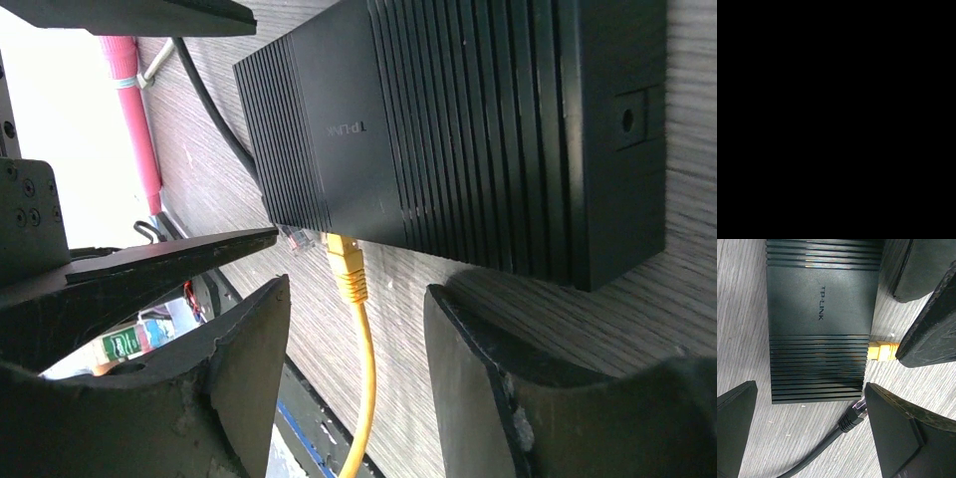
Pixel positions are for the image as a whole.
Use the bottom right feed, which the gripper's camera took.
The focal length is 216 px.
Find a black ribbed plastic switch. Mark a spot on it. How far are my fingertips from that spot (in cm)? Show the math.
Where the fingertips would meet: at (809, 385), depth: about 14.9 cm
Black ribbed plastic switch: at (819, 339), depth: about 13.4 cm
Forward = object depth - fingertip depth = 13.4 - 14.9 = -1.5 cm
Right of the fingertips: about 0.7 cm
Down from the fingertips: about -3.1 cm
Distance = sqrt(forward^2 + right^2 + down^2) = sqrt((-1.5)^2 + 0.7^2 + (-3.1)^2) = 3.5 cm
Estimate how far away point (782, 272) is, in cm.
11.5
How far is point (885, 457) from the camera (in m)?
0.109
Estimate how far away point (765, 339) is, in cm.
15.7
